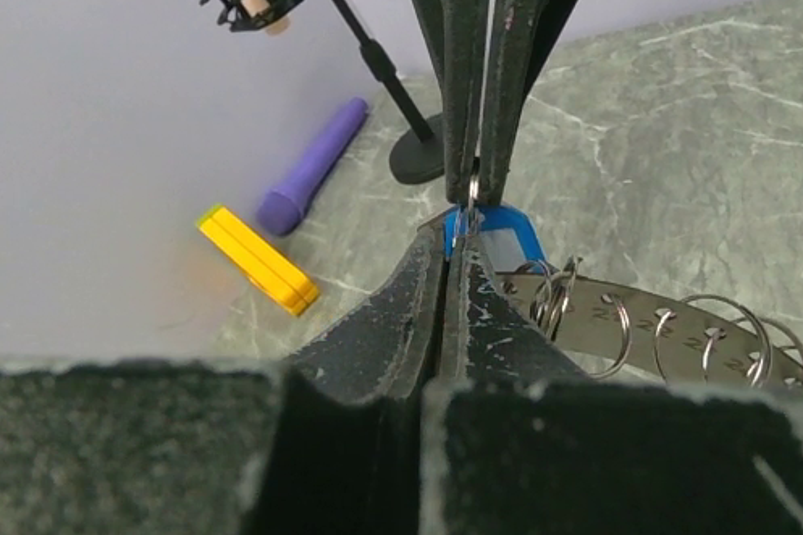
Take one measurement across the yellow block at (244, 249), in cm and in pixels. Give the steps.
Real size ≈ 14.3 cm
Opposite edges: (204, 215), (310, 305)
Apparent size = √((310 − 204)² + (305 − 215)²) = 139 px
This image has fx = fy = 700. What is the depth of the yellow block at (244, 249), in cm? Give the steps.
Distance from the camera = focal length × real size ÷ apparent size = 700 × 14.3 ÷ 139 = 72.0 cm
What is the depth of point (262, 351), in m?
0.667
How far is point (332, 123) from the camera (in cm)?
90.5
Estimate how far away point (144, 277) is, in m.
0.679
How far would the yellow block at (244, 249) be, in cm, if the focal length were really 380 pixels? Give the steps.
Distance from the camera = focal length × real size ÷ apparent size = 380 × 14.3 ÷ 139 = 39.1 cm
